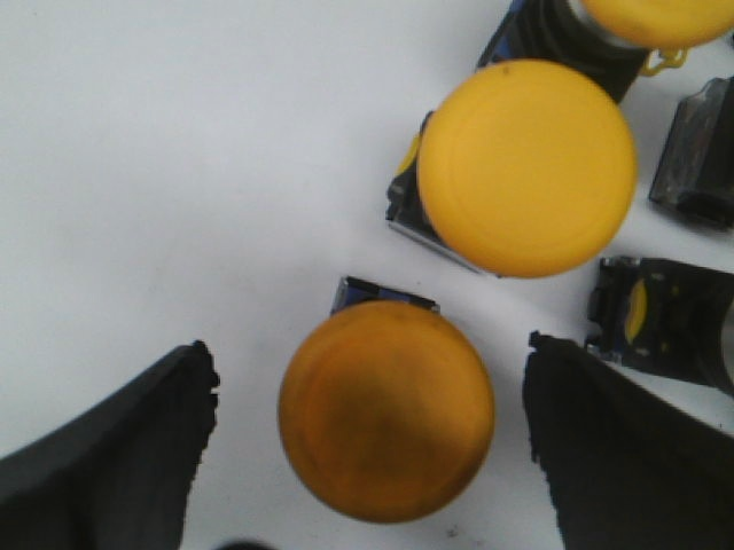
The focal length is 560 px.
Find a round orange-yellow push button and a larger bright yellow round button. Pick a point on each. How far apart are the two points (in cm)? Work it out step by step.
Round orange-yellow push button: pixel (387, 427), depth ≈ 9.7 cm
Larger bright yellow round button: pixel (526, 169), depth ≈ 9.9 cm
Gap across the image ≈ 5.1 cm
Depth gap = 9.9 - 9.7 = 0.2 cm
Total distance = √(gap across the image² + depth gap²) = √(5.1² + 0.2²) = 5.1 cm
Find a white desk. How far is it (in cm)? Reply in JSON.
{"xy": [173, 172], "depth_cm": 17.3}
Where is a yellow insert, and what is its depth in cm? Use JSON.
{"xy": [637, 311], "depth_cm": 13.9}
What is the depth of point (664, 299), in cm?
13.5
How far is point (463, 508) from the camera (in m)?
0.173
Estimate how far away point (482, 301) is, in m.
0.174
